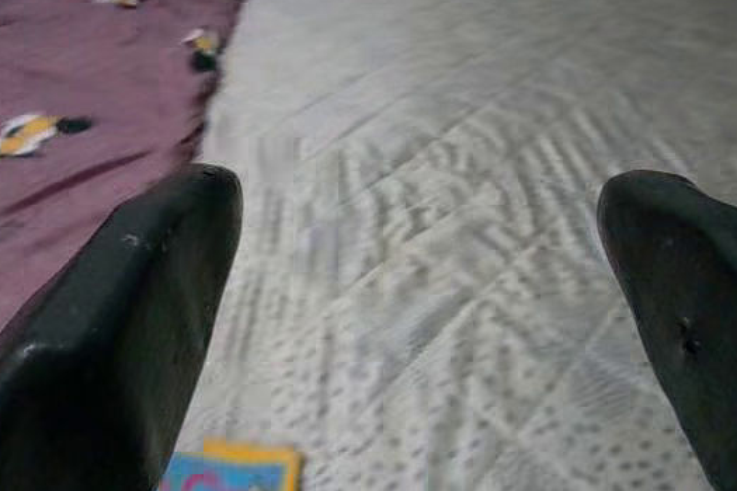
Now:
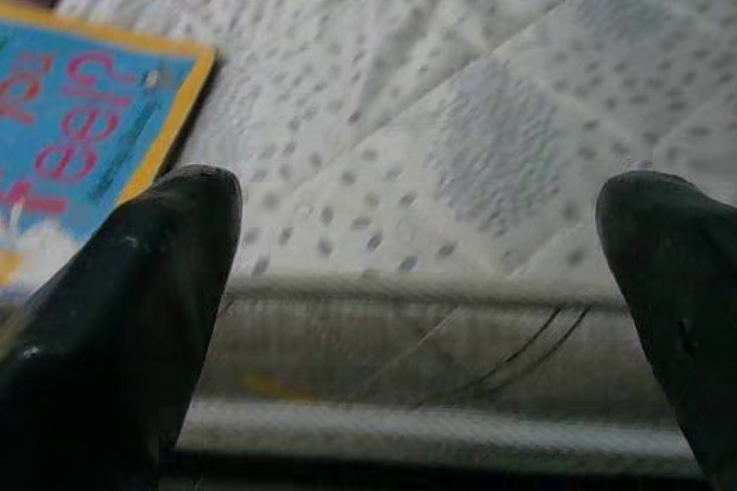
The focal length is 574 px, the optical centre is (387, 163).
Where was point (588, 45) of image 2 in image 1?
[588, 426]
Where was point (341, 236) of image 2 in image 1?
out of view
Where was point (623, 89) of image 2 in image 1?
[623, 472]
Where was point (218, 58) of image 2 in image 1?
[300, 458]
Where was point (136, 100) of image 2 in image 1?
out of view
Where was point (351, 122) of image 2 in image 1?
out of view
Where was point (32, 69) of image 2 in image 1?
out of view
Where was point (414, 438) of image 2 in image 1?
out of view
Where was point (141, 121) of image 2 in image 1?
out of view
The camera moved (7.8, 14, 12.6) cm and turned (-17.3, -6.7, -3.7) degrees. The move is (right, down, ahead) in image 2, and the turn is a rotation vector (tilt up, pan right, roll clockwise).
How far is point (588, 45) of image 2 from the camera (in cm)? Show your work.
In image 1: (588, 426)
Lens distortion: small
With the camera's turn undone = (588, 426) rotated by (17.3, 6.7, 3.7) degrees = (634, 257)
Disparity in y = 257 − 45 = 212 px
Pixels from centre = 257 − 163 = 94 px
Depth = (focal length × move down − pixels from centre × move ahead) ÷ disparity = (574 × 14 − 94 × 12.6) ÷ 212 = (8036 − 1184.4) ÷ 212 = 6851.6 ÷ 212 = 32.3 cm
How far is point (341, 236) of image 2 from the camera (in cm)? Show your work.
In image 1: out of view, so can't triangulate
Depth by eye ≈ 25.7 cm
